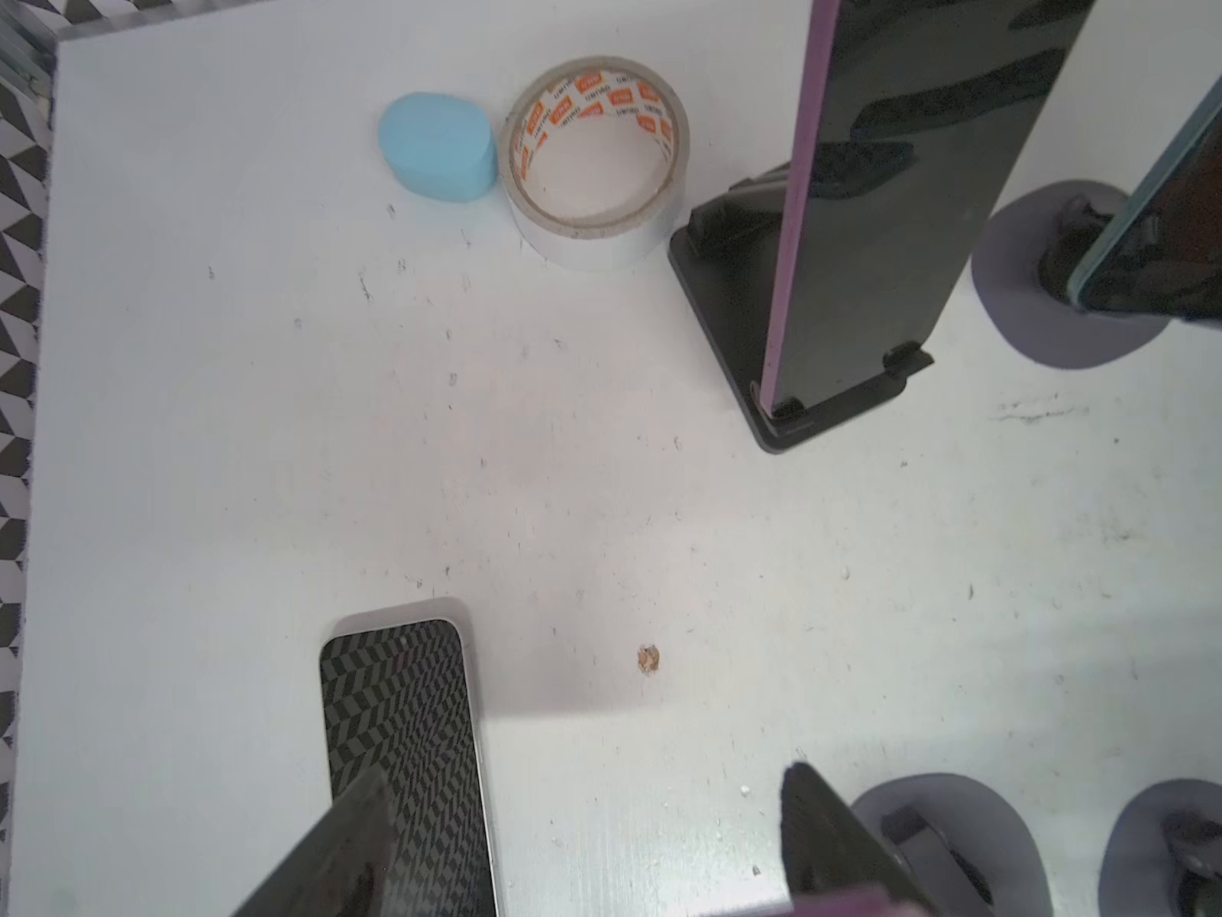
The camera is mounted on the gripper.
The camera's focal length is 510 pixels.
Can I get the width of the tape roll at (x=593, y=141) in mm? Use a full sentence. The width of the tape roll at (x=593, y=141) is 92 millimeters.
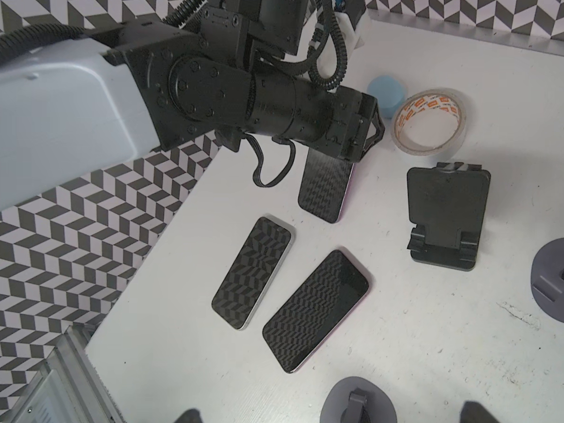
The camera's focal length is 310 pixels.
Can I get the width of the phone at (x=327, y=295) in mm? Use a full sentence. The width of the phone at (x=327, y=295) is 67 millimeters.
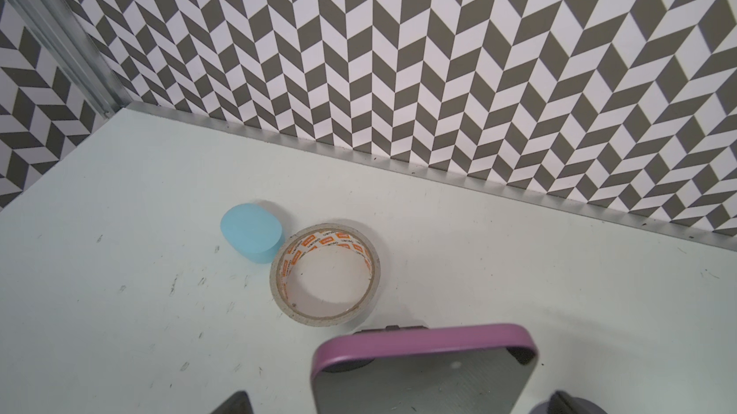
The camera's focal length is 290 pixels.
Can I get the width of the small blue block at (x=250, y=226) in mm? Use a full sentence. The width of the small blue block at (x=250, y=226) is 43 millimeters.
